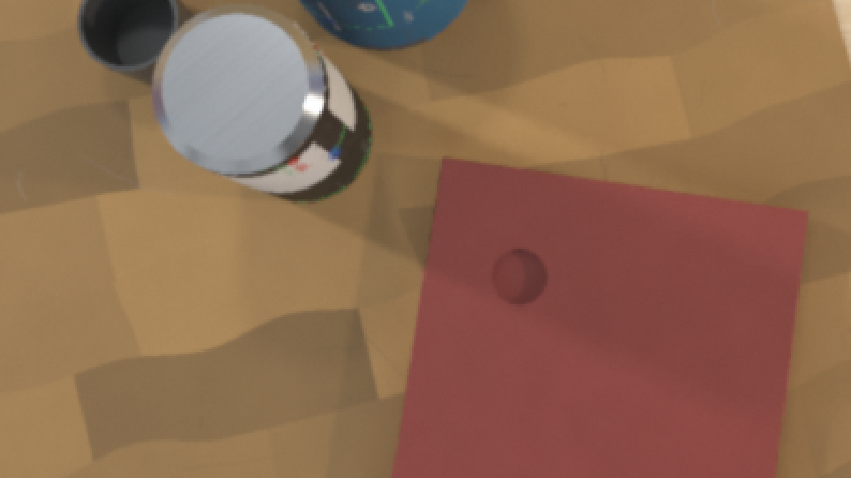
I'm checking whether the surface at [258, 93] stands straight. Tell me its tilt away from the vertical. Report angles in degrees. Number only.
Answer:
90
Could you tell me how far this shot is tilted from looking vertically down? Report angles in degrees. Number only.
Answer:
5
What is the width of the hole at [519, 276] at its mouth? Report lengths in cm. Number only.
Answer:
2
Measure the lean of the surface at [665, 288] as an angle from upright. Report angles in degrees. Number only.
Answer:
90
